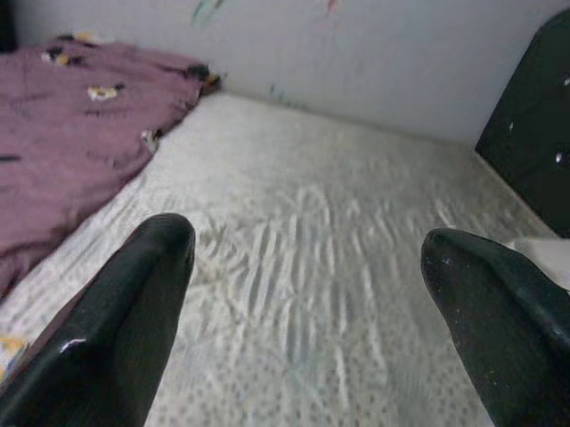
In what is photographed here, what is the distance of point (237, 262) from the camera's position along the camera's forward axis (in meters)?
0.646

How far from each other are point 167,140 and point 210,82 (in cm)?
45.8

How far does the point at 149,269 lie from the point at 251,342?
0.477 metres

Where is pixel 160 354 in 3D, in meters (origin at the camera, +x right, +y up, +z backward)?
(-0.028, -0.031, -0.079)

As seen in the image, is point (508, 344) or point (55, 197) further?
point (55, 197)

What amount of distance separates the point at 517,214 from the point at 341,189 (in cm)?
54.0

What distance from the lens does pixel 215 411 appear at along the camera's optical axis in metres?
0.429

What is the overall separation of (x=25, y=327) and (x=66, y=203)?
0.252m

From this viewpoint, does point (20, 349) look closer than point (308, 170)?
Yes

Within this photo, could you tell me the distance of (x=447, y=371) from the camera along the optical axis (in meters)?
0.544

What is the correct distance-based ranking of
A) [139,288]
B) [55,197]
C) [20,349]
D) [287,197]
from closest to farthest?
[139,288]
[20,349]
[55,197]
[287,197]

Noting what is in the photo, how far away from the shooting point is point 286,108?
1391mm

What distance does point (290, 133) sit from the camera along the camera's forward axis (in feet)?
3.920

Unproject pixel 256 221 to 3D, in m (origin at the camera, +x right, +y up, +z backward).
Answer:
(-0.063, -0.015, -0.759)

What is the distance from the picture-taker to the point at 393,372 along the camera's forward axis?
524 millimetres

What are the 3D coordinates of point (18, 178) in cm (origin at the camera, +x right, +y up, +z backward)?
(-50.7, 6.9, -68.4)

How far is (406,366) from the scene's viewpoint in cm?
53.7

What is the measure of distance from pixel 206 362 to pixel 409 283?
411 mm

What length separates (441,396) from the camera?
0.506 m

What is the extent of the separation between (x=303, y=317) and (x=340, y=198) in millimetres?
407

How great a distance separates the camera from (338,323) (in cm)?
57.8

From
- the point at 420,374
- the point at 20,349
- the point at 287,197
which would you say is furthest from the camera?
the point at 287,197

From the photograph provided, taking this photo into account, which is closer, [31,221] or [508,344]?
[508,344]
